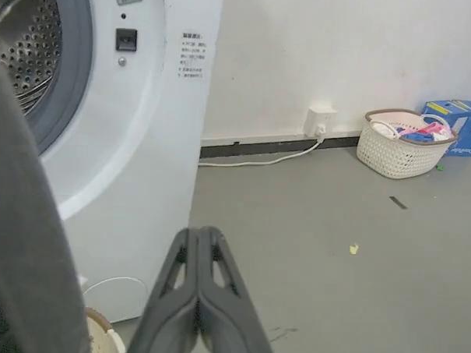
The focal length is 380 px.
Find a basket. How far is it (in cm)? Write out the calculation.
Pixel: (401, 158)
Edges: (360, 137), (445, 152)
Size in pixels = √((445 - 360)² + (152 - 137)²) = 86 px
True size ≈ 27.9 cm
Distance = focal length × true size / size in pixels = 380 × 27.9 / 86 = 123.3 cm
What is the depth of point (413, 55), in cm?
123.0
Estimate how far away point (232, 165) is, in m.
1.173
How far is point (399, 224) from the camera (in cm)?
105.0
